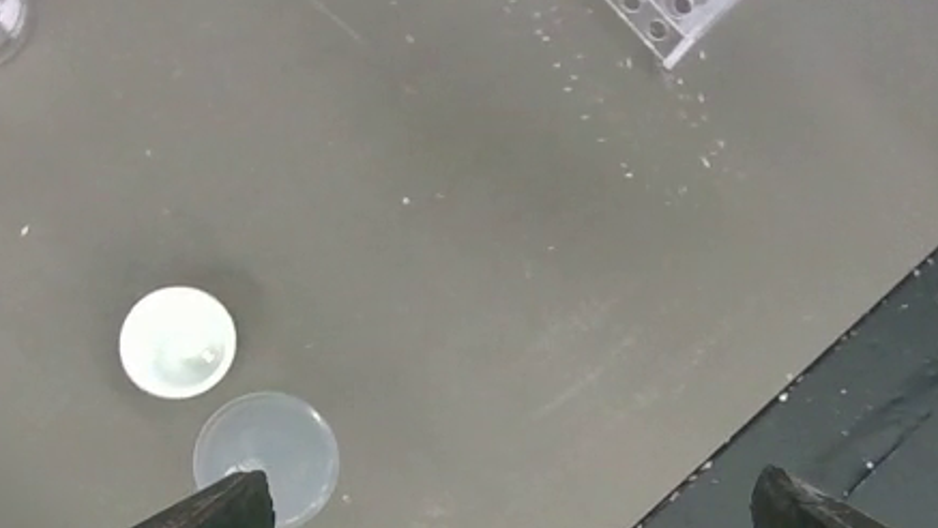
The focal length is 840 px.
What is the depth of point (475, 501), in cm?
39.9
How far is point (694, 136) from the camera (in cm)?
42.5
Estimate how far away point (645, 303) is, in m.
0.417
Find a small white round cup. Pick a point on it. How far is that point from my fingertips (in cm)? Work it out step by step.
Where the fingertips would meet: at (507, 491), depth ~ 14.9 cm
Small white round cup: at (177, 340), depth ~ 34.7 cm
Forward = object depth - fingertip depth = 34.7 - 14.9 = 19.8 cm
Right of the fingertips ~ -13.6 cm
Down from the fingertips ~ -3.7 cm
Total distance = sqrt(forward**2 + right**2 + down**2) = sqrt(19.8**2 + (-13.6)**2 + (-3.7)**2) = 24.3 cm
